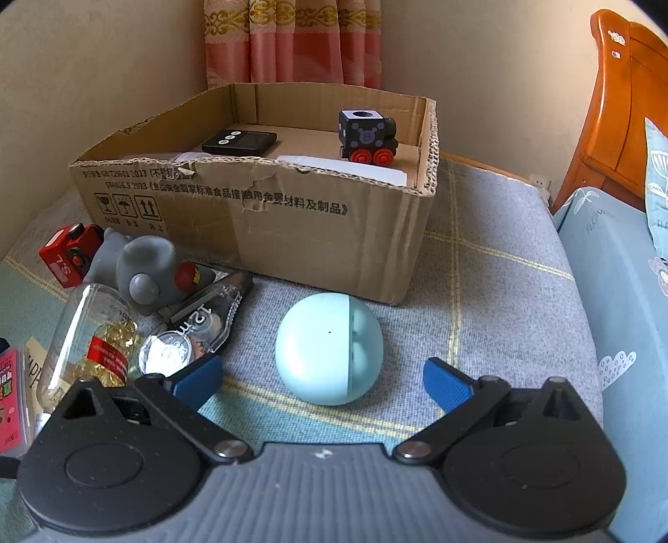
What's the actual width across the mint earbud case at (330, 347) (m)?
It measures about 0.048 meters.

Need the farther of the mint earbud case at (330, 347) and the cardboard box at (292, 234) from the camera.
Looks like the cardboard box.

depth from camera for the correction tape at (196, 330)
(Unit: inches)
I'd estimate 6.0 inches.

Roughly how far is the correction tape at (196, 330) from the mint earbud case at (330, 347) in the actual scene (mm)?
They're about 73 millimeters apart.

